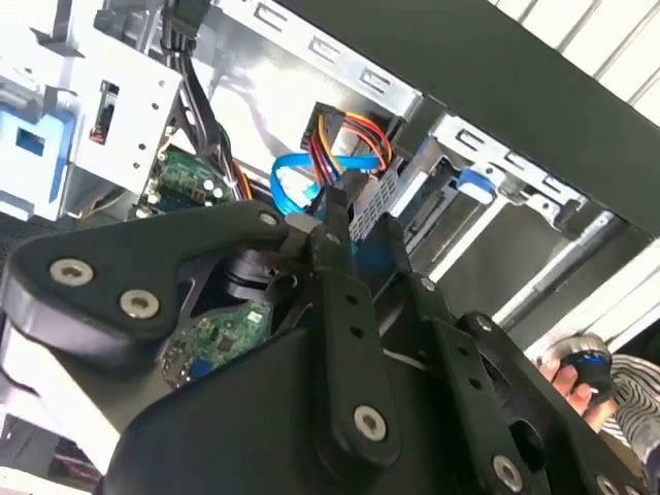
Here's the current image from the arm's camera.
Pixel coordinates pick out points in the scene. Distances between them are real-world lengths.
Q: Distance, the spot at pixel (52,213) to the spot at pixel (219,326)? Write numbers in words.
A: twenty-six centimetres
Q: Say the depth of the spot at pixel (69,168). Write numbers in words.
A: nineteen centimetres
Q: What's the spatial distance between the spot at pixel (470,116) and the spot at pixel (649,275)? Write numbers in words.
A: thirty-eight centimetres
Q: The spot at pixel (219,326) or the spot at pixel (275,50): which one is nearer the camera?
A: the spot at pixel (275,50)
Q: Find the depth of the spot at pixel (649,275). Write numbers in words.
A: forty-one centimetres
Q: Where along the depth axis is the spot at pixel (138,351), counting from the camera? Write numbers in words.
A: seven centimetres
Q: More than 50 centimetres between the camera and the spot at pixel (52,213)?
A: no
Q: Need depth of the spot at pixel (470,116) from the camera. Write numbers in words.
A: sixteen centimetres
